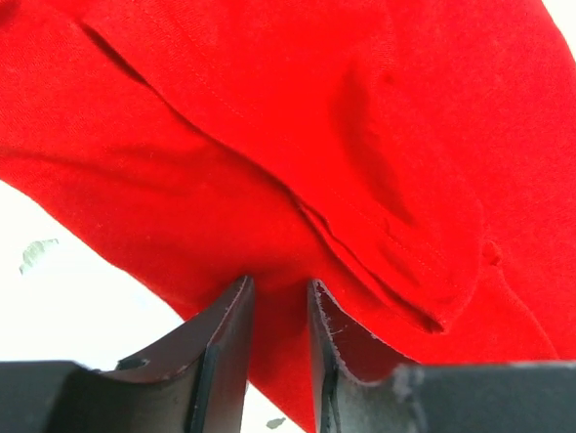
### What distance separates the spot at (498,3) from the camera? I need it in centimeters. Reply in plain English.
From where the picture was taken, the spot at (498,3) is about 15.3 centimeters away.

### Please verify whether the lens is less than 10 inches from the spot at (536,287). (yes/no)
Yes

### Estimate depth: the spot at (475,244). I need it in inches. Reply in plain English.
Relative to the camera, the spot at (475,244) sits at a depth of 6.2 inches.

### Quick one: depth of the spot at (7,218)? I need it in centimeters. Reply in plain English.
From the viewpoint of this photo, the spot at (7,218) is 13.2 centimeters away.

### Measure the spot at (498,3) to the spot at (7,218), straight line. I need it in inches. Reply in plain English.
A straight line from the spot at (498,3) to the spot at (7,218) would be 8.0 inches long.

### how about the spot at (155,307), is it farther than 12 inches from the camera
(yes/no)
No

